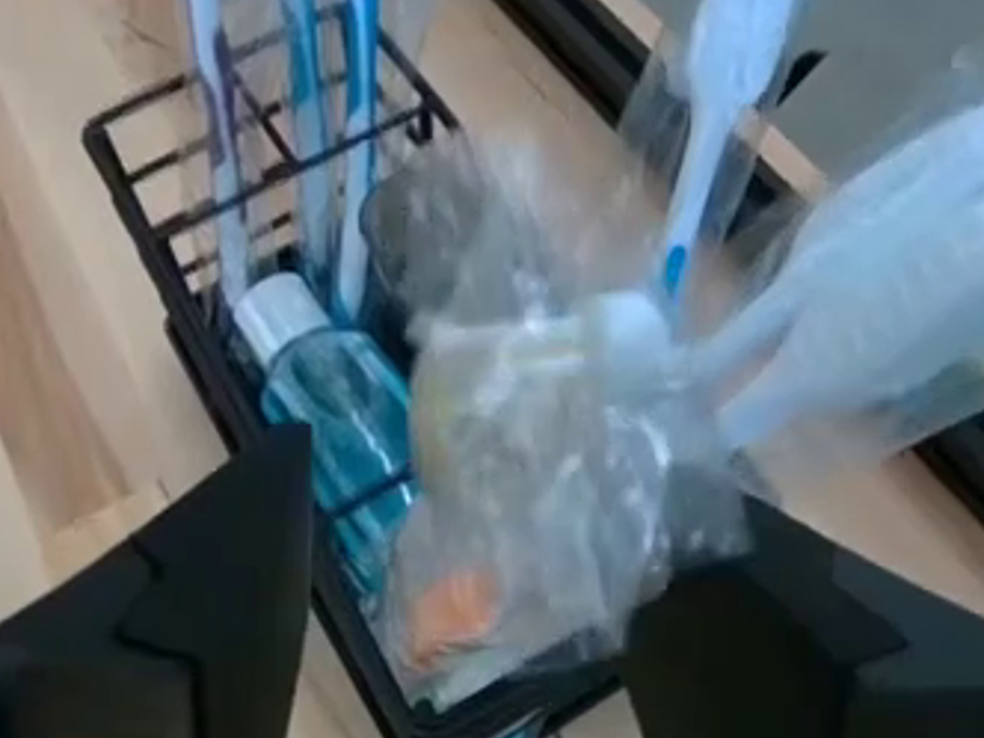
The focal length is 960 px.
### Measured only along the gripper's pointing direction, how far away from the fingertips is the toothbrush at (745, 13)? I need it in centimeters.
The approach depth from the fingertips to the toothbrush at (745, 13) is about 5.3 cm.

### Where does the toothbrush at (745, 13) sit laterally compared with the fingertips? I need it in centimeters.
Measured sideways from the fingers, the position of the toothbrush at (745, 13) is 4.7 cm to the right.

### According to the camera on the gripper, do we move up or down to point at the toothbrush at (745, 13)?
In this camera frame, the fingers aim at the toothbrush at (745, 13) once they move up.

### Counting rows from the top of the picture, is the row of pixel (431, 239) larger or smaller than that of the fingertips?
The row number is smaller for pixel (431, 239).

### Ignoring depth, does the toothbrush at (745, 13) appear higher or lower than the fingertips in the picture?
In the picture, the toothbrush at (745, 13) appears higher than the fingertips.

